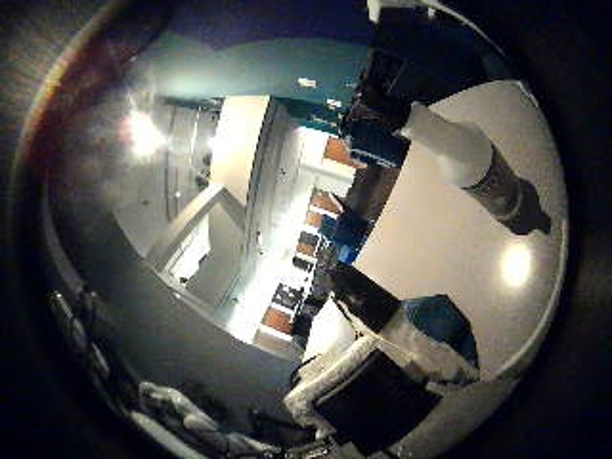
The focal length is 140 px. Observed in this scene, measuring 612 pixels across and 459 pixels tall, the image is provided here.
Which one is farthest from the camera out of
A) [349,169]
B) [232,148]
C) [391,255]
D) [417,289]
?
[349,169]

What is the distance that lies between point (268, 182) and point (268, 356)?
4344 mm

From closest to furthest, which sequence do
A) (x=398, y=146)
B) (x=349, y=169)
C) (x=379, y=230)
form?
1. (x=379, y=230)
2. (x=398, y=146)
3. (x=349, y=169)

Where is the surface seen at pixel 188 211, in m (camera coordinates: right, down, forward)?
(-2.875, -0.383, 2.973)

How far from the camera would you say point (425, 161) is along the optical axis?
37.1cm

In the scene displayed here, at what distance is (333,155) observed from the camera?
6.000m

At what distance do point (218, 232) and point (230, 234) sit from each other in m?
0.454

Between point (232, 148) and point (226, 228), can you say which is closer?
point (232, 148)

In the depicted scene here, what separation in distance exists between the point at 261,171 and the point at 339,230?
9.925ft

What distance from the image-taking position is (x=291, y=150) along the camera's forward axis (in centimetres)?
504.3

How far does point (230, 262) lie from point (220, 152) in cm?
333.9

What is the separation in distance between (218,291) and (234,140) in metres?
4.372

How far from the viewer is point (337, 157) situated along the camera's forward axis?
5.986 m

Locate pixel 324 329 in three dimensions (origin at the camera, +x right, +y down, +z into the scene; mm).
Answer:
(125, 670, 816)

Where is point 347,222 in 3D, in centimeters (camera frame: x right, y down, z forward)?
(54.5, -5.1, 183.6)

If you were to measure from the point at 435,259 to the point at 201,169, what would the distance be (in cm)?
557.1

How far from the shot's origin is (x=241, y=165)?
3409mm

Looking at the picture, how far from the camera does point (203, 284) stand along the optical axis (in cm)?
387.5

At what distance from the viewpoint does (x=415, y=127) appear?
98 mm

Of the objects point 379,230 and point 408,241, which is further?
point 379,230

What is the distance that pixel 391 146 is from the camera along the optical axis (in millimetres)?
2108

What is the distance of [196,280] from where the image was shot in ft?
12.795

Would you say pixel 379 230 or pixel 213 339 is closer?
pixel 379 230
